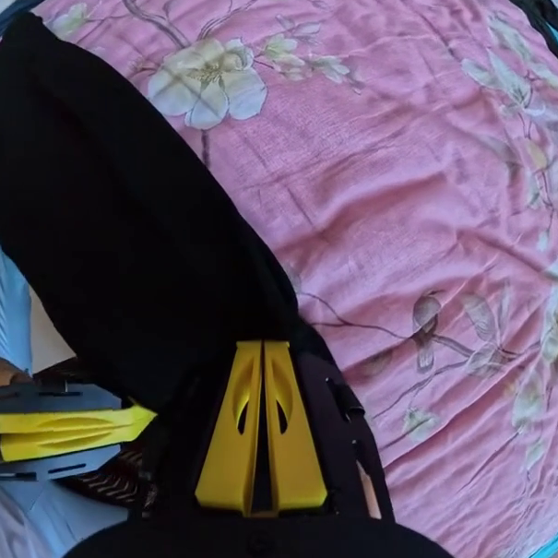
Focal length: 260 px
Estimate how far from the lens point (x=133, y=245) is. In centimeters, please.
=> 16.1 centimeters or so.
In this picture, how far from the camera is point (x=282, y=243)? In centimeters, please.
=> Looks like 16.4 centimeters.
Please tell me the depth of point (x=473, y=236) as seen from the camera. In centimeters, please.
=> I'd estimate 17.2 centimeters.
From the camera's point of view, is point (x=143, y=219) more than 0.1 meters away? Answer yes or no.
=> Yes
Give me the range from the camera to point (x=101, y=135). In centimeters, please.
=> About 15.2 centimeters from the camera.
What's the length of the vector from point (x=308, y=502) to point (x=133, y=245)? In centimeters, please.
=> Best guess: 17.4 centimeters.
